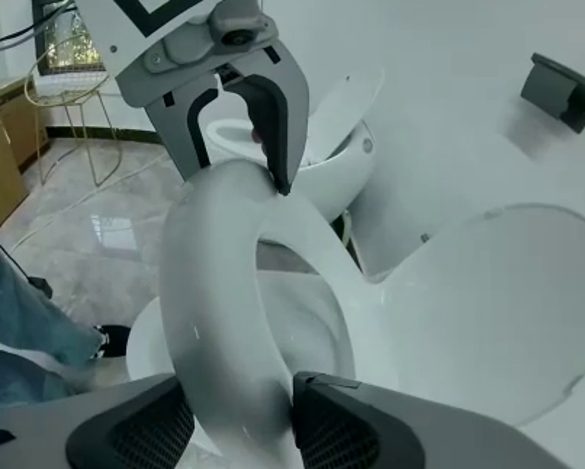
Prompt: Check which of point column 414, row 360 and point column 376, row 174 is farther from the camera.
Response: Point column 376, row 174.

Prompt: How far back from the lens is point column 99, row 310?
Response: 21.4 in.

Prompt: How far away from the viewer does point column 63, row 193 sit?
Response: 29.2 in.

